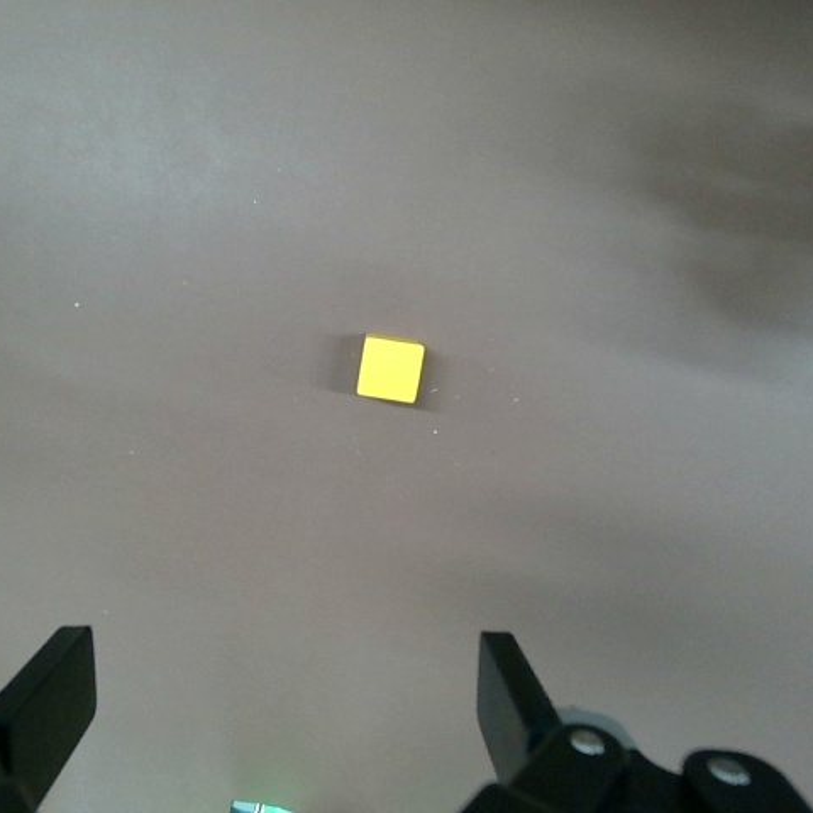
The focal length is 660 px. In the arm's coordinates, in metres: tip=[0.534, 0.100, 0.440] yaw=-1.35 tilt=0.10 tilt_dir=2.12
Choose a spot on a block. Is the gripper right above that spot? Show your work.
Block: at (390, 370)
Where the gripper would land: (364, 402)
Gap right in the image: about 0.024 m
Gap up in the image: about 0.033 m
Image right, in the arm's axes = (cos(yaw), sin(yaw)) = (cos(-1.35), sin(-1.35)) = (0.219, -0.976)
Image up, in the arm's axes = (-sin(yaw), cos(yaw)) = (0.976, 0.219)
Move = gap right * image right + gap up * image up = 0.024 * (0.219, -0.976) + 0.033 * (0.976, 0.219) = (0.037, -0.016) m
New position = tip + move = (0.534, 0.100) + (0.037, -0.016) = (0.571, 0.084) m
Distance to move = sqrt(0.037^2 + (-0.016)^2) = 0.040 m
Lined up (within 0.02 m)? 0.040 >= 0.02, so no
